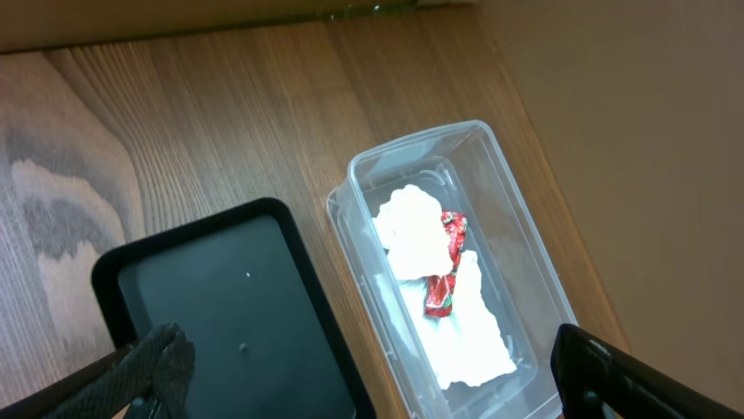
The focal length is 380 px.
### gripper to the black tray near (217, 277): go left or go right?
Left

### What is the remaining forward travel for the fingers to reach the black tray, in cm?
25 cm

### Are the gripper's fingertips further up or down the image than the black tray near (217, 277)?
Down

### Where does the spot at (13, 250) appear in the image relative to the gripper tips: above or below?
Above

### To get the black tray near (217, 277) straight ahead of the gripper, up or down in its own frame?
Down

